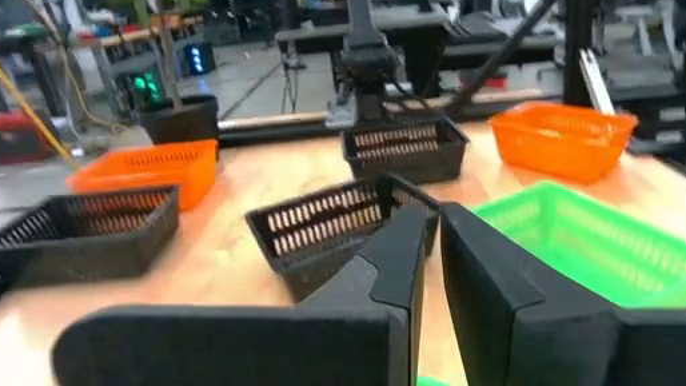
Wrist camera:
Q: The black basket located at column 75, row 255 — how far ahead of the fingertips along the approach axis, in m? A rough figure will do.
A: 0.24 m
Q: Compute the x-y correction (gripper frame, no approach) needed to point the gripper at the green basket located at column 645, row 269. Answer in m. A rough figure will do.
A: 0.18 m to the right, then 0.14 m down
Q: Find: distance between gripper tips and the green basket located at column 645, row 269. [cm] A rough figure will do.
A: 29 cm
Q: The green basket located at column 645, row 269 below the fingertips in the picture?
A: yes
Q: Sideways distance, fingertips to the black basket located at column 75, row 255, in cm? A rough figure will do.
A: 30 cm to the left
